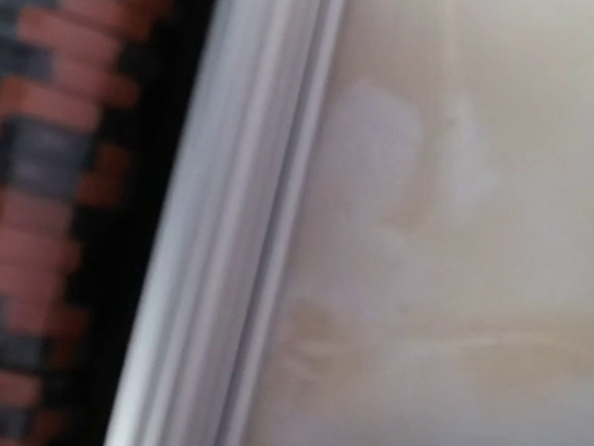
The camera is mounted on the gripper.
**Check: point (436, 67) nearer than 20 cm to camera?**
yes

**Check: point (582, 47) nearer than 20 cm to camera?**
yes

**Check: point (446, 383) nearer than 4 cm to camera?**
no

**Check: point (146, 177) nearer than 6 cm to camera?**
no

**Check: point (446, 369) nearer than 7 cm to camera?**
no

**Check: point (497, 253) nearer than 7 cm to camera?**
no

